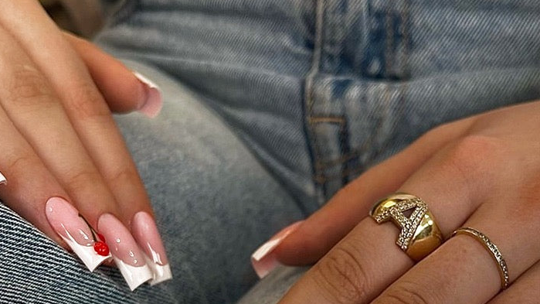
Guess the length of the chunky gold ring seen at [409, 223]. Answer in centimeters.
My estimate is 2.0cm.
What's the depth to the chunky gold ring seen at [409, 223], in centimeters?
Close to 28.0cm.
